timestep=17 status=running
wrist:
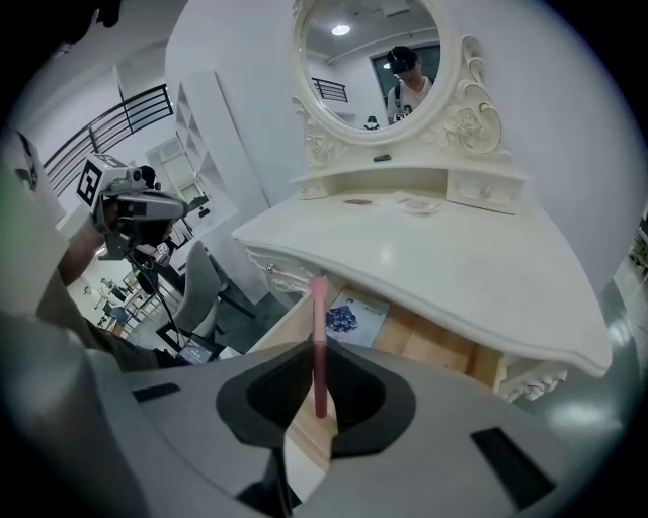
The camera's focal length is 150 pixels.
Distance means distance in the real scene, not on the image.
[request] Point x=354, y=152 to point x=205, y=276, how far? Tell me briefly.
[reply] 81.6 centimetres
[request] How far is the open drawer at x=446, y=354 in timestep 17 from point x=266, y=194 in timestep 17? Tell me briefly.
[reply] I get 133.8 centimetres.
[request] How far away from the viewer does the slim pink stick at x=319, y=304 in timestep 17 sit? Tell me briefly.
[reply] That's 13.9 centimetres.
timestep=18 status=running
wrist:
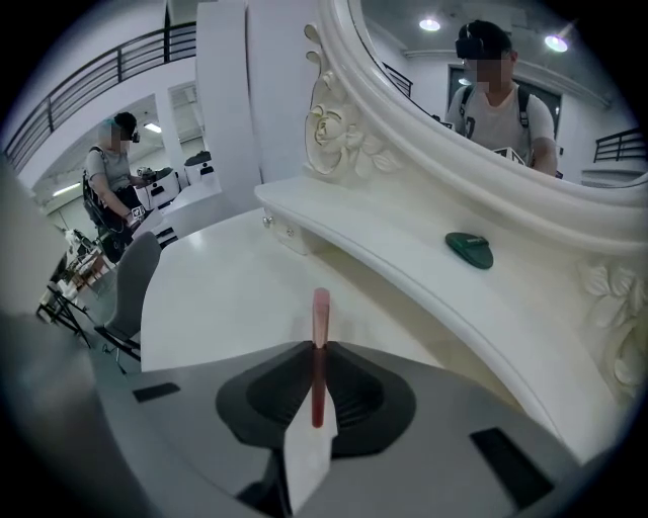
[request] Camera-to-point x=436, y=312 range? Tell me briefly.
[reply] Close to 8.6 centimetres.
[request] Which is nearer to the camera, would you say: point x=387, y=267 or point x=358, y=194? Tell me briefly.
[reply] That would be point x=387, y=267.
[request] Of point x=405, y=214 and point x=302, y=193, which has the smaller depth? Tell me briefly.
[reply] Point x=405, y=214, by the look of it.
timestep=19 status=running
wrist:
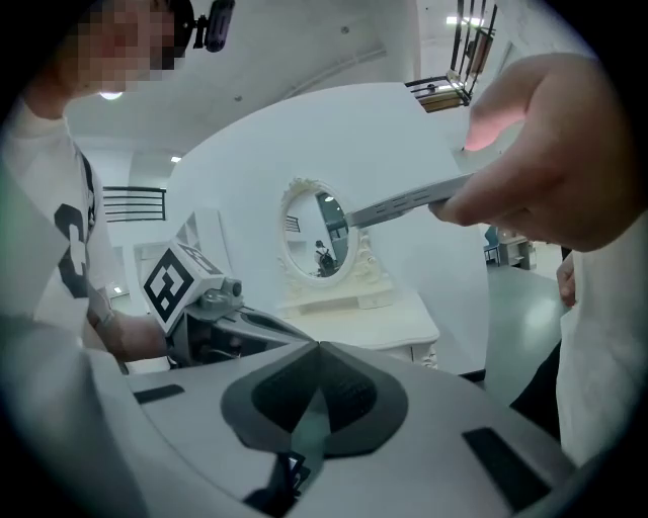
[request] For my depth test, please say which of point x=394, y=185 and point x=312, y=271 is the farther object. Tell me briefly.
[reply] Point x=312, y=271.
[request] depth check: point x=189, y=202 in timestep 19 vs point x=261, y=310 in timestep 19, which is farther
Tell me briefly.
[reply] Point x=189, y=202 in timestep 19 lies farther out.
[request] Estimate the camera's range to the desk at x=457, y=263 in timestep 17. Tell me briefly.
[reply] Approximately 15.8 centimetres.
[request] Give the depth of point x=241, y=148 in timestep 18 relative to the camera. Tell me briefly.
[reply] I'd say 64.4 centimetres.
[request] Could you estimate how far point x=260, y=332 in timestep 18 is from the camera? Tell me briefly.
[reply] About 16.4 centimetres.
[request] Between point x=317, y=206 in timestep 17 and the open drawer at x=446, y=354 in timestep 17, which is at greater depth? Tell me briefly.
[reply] Point x=317, y=206 in timestep 17, by depth.
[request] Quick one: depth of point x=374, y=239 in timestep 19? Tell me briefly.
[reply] About 79.8 centimetres.
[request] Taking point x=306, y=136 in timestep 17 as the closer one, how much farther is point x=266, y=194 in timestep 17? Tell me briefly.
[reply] Point x=266, y=194 in timestep 17 is 60.4 centimetres farther back.
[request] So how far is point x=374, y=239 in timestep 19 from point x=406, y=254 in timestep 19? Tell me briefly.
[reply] My estimate is 19.1 centimetres.
